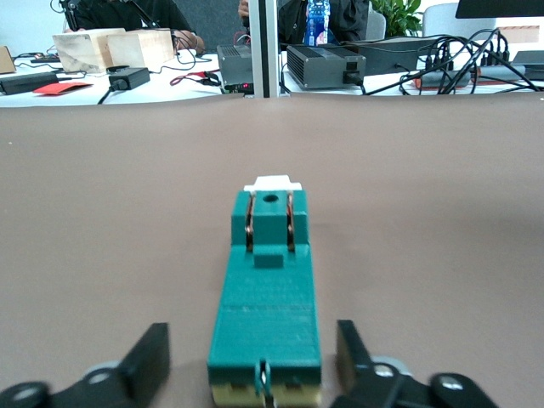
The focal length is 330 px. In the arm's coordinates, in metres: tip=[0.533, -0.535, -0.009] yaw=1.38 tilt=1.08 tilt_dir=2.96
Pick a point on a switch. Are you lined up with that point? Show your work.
Switch: pixel (268, 281)
Where the gripper would land if it went straight down: (253, 332)
Error right in the picture: about 0.009 m
Error up in the picture: about 0.003 m
Picture right, in the arm's axes = (cos(yaw), sin(yaw)) = (cos(1.38), sin(1.38)) = (0.190, 0.982)
Picture up, in the arm's axes = (-sin(yaw), cos(yaw)) = (-0.982, 0.190)
Move = error right * picture right + error up * picture up = 0.009 * (0.190, 0.982) + 0.003 * (-0.982, 0.190) = (-0.001, 0.009) m
Target = tip + move = (0.533, -0.535) + (-0.001, 0.009) = (0.532, -0.526) m
Length of the move = sqrt((-0.001)^2 + 0.009^2) = 0.009 m
Lined up (within 0.02 m)? 0.009 < 0.02, so yes
